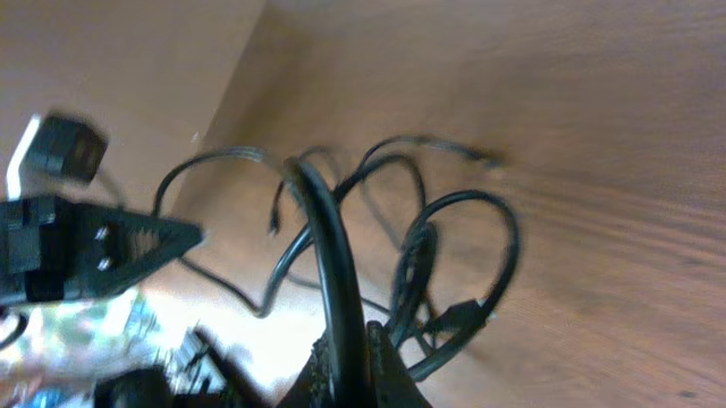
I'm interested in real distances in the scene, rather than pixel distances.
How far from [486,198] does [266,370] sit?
1.175ft

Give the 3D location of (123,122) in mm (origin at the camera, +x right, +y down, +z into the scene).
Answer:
(-520, -176, 803)

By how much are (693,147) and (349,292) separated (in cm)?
30.9

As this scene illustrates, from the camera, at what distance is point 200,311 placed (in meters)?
0.655

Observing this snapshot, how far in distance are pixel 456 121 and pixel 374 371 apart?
38.2 cm

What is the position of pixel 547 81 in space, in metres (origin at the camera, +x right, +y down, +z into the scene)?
(0.182, -0.119, 0.355)

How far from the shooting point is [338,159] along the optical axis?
53.4 centimetres

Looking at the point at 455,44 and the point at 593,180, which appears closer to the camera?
the point at 593,180

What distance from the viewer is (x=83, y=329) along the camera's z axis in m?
2.351

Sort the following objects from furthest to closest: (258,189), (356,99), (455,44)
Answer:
1. (258,189)
2. (356,99)
3. (455,44)

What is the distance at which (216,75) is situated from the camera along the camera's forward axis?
91.0 cm

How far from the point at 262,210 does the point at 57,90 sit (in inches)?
19.89

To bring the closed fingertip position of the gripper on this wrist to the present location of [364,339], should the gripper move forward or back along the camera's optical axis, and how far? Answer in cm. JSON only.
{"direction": "back", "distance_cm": 2.1}

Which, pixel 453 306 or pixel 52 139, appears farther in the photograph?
pixel 453 306

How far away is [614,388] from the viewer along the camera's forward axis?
0.805 ft

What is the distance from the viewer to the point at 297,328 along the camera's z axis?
1.544 feet

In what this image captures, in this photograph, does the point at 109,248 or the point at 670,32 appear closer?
the point at 109,248

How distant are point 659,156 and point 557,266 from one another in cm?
11.0

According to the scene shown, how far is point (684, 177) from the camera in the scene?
0.847 ft

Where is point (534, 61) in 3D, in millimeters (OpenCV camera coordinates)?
(178, -144, 372)

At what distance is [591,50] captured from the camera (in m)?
0.336

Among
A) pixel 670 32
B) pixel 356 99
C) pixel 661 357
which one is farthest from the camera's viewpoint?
pixel 356 99

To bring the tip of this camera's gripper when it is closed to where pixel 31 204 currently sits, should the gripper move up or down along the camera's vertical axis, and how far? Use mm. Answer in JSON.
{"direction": "up", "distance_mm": 34}

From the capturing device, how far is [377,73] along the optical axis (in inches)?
21.36

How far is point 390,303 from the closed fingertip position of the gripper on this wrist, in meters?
0.302

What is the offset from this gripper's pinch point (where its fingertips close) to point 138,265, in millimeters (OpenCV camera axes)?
(-150, 8, 155)

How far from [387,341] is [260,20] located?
3.439 feet
